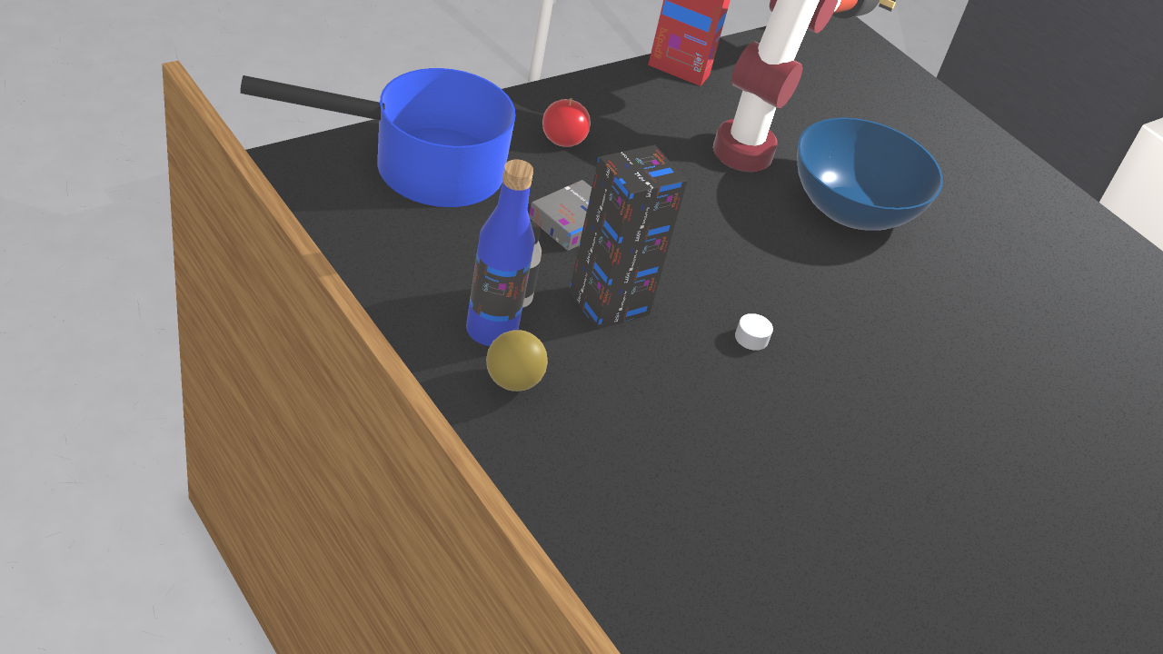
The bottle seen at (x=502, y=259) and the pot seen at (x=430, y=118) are 42 cm apart.
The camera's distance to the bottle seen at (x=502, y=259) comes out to 139 cm.
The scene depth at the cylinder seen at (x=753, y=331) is 154 cm.
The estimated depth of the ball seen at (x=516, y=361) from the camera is 139 cm.
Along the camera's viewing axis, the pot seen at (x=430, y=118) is 174 cm out.
